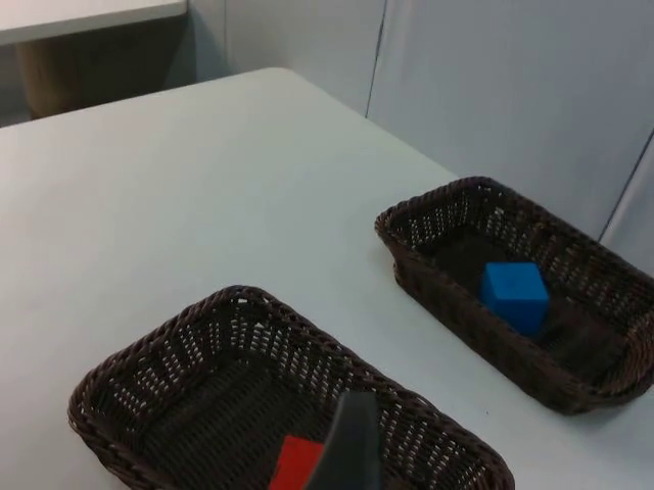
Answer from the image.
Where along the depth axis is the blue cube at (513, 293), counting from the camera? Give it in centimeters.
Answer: About 58.5 centimeters
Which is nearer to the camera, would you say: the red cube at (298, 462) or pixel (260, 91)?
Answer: The red cube at (298, 462)
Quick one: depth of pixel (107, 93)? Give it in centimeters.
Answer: About 138.4 centimeters
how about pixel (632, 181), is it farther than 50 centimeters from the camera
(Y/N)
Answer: Y
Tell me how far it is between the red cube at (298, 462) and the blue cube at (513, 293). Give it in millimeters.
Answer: About 271 millimeters
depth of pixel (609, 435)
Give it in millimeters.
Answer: About 557 millimeters
